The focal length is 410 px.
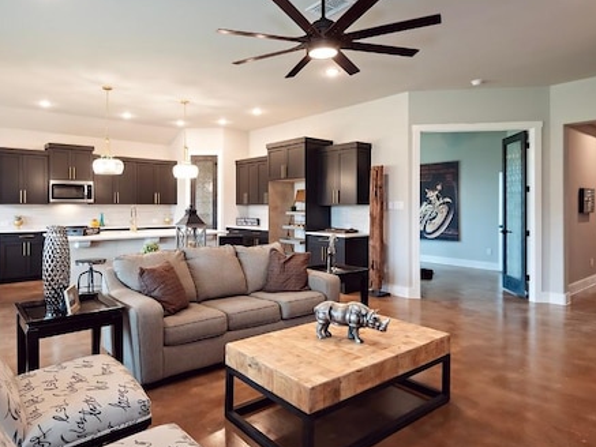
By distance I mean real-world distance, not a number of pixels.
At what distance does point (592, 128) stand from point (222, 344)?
654cm

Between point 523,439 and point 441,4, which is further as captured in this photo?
point 441,4

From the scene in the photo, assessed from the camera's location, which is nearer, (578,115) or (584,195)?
(578,115)

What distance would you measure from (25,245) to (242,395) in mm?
5696

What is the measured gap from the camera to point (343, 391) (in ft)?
7.15

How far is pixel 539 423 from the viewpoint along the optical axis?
8.84 feet

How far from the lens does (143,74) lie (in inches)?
190

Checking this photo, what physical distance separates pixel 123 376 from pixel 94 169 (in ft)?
15.2

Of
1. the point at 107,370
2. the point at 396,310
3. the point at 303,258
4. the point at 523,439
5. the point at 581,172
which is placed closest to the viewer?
the point at 107,370

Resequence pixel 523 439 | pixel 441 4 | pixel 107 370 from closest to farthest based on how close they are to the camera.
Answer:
pixel 107 370 < pixel 523 439 < pixel 441 4

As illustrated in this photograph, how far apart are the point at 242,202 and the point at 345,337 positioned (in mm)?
5902

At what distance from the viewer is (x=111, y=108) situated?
6443 mm

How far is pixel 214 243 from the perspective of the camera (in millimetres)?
7342

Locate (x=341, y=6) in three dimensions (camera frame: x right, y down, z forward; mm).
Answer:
(336, -1738, 3291)

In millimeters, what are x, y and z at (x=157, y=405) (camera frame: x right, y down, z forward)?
(-943, 1210, 2717)

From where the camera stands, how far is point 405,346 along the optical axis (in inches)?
103

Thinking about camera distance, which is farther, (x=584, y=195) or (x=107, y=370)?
(x=584, y=195)

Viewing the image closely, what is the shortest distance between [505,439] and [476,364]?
1.13 m

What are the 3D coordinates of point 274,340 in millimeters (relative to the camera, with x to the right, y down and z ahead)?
(-159, 744, 2669)

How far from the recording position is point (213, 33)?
3.74m

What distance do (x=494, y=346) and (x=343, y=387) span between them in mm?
2444

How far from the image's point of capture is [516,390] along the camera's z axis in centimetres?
313

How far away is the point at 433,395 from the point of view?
2925mm
